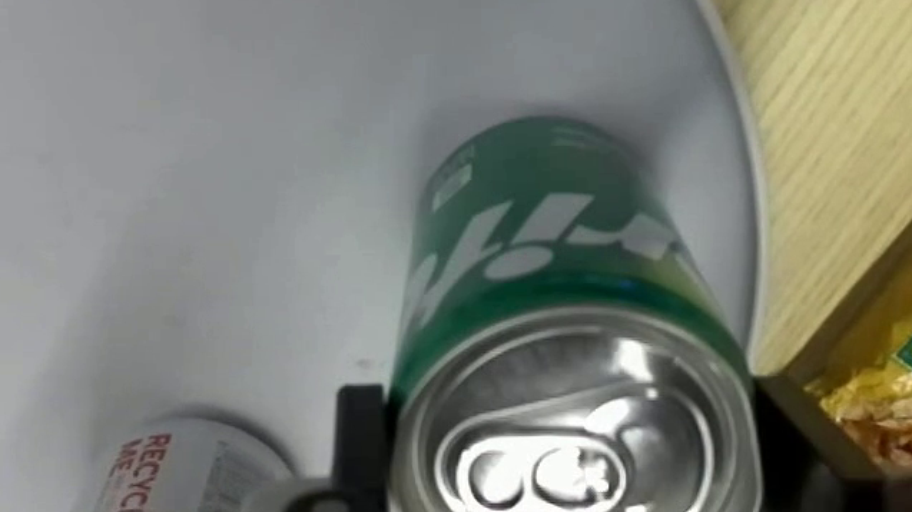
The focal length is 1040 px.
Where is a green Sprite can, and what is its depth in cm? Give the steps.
Location: (573, 452)
Edge pixels: (394, 370), (746, 370)
Apparent size = 746 - 394 = 352 px
Physical size: about 5.0 cm
Distance from the camera = focal length * physical size / apparent size = 1040 * 5.0 / 352 = 14.8 cm
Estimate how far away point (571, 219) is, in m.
0.17
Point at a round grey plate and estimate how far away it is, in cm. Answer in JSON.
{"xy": [57, 73], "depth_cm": 23.3}
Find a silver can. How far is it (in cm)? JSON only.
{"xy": [185, 471], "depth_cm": 24.0}
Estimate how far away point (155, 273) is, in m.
0.25
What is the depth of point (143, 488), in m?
0.23
